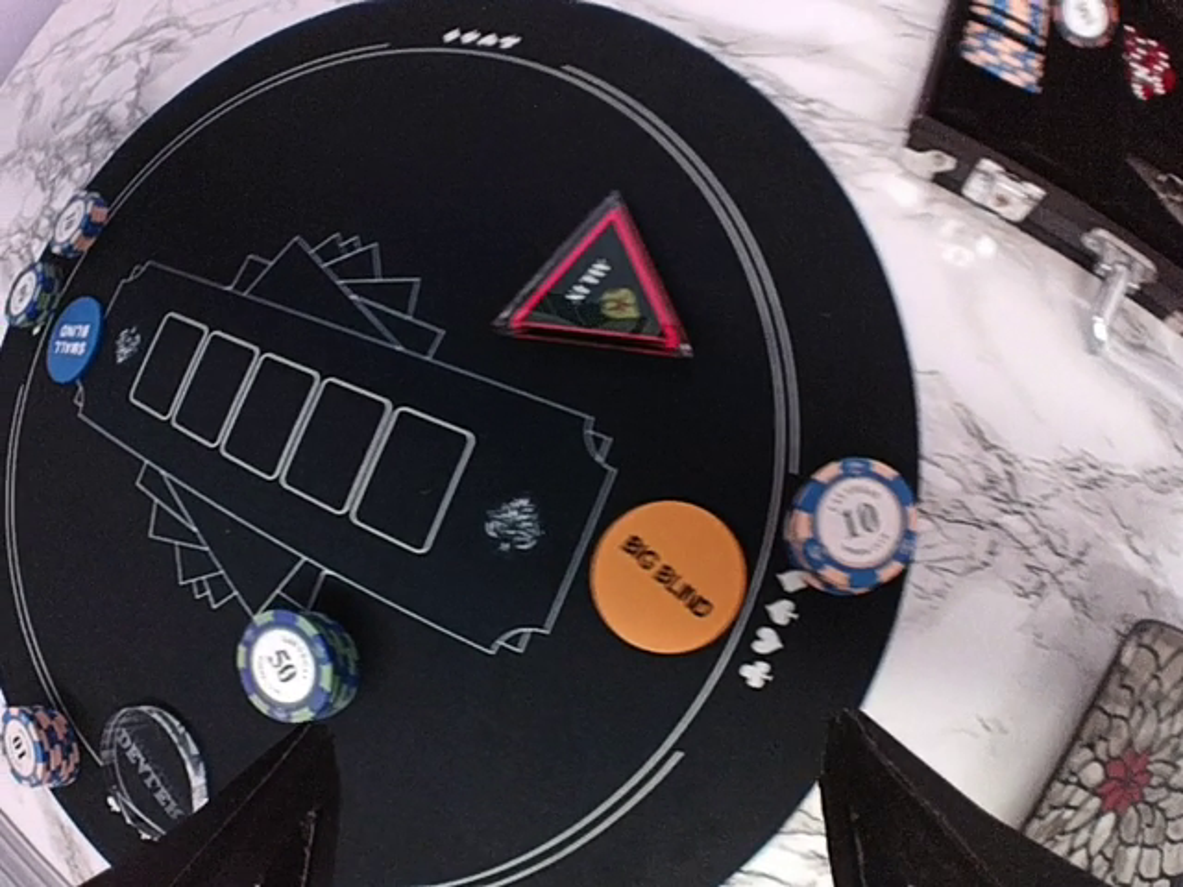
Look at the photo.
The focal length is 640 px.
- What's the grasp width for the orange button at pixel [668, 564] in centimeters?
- 5.0 cm.
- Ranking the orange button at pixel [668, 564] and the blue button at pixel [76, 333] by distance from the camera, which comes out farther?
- The blue button.
